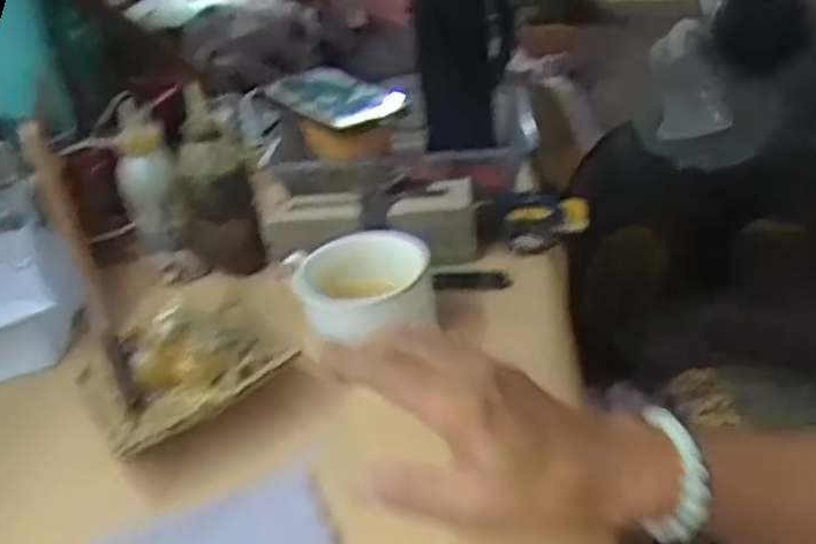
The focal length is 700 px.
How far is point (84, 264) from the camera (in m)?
0.394
